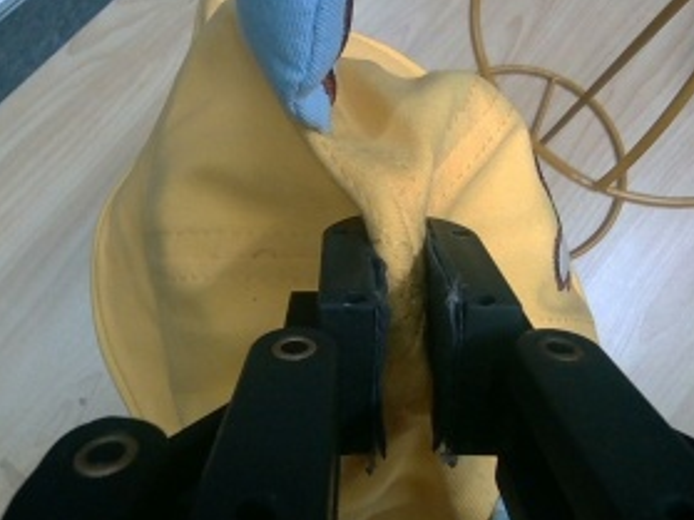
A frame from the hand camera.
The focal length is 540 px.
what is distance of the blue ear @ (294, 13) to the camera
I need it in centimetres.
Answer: 9.0 centimetres
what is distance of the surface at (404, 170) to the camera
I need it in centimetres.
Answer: 10.5 centimetres
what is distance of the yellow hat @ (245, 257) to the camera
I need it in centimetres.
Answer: 13.8 centimetres
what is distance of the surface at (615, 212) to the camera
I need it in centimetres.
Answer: 40.4 centimetres
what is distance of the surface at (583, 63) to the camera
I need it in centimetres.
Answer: 42.4 centimetres
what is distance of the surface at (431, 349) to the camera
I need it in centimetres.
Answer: 9.2 centimetres
